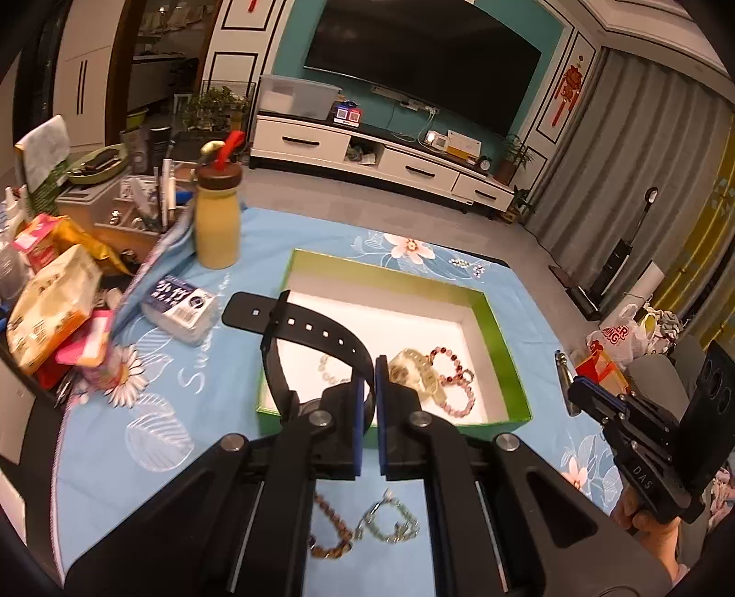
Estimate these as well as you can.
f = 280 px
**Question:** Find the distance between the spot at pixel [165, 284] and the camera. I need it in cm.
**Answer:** About 27.3cm from the camera.

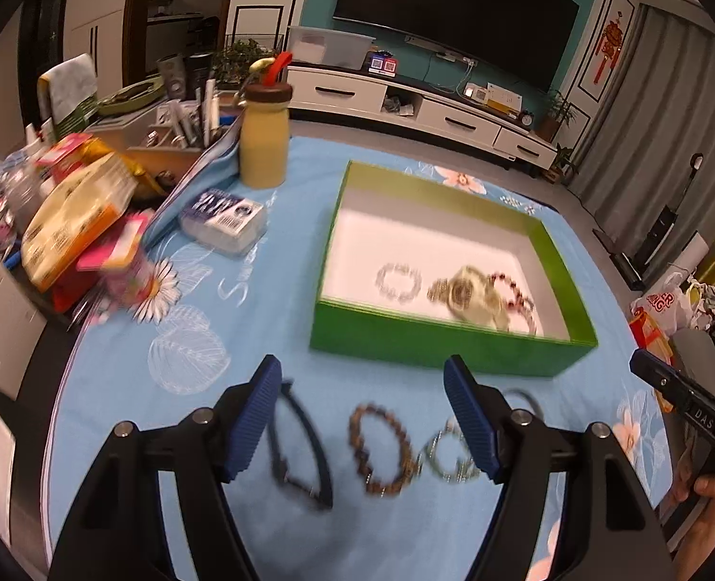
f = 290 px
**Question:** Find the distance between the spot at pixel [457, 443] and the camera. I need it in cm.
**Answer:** About 21.1cm from the camera.

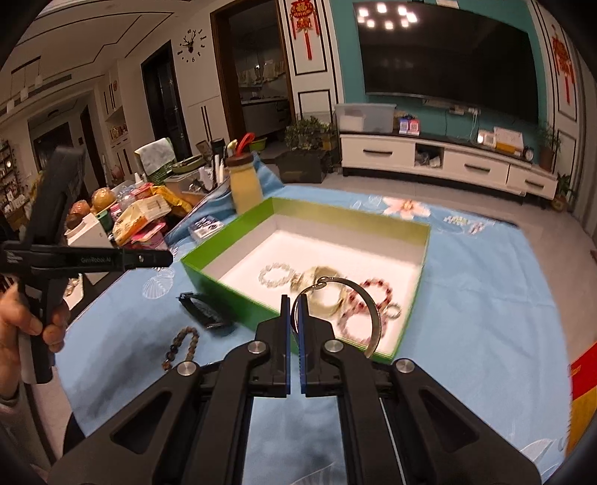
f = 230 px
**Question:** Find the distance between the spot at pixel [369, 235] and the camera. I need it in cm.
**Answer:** About 33.2cm from the camera.

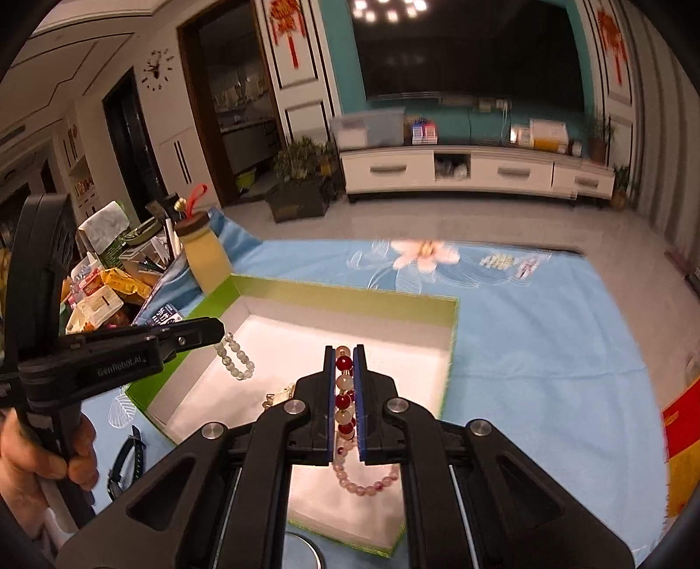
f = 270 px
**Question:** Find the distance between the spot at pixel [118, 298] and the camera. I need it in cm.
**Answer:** About 34.0cm from the camera.

